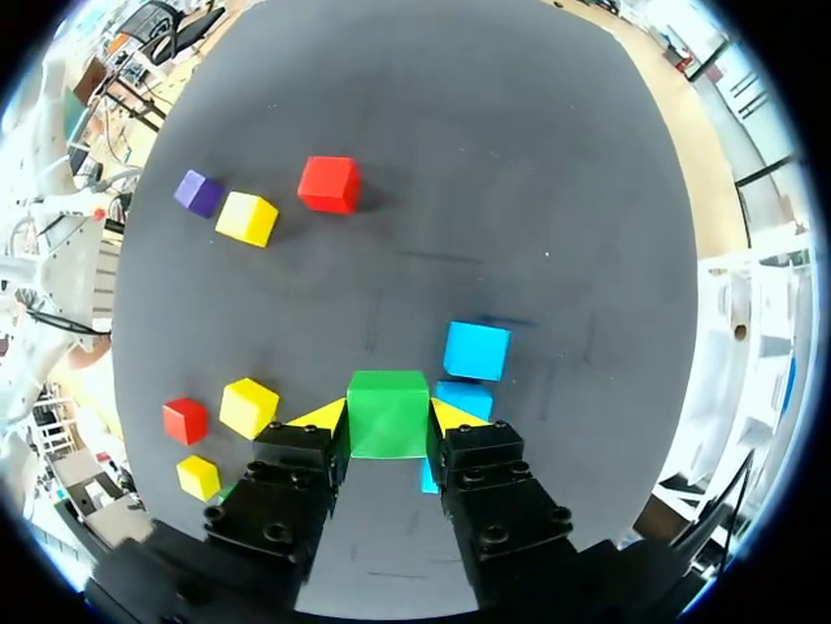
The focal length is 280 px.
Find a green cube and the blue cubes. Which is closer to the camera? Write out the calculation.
Green cube: at (388, 412), depth: about 9.3 cm
Blue cubes: at (477, 351), depth: about 14.6 cm
Compare the depths: 9.3 < 14.6
Closer to the camera: green cube
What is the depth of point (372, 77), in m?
0.187
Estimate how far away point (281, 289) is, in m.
0.184
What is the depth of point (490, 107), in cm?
18.0
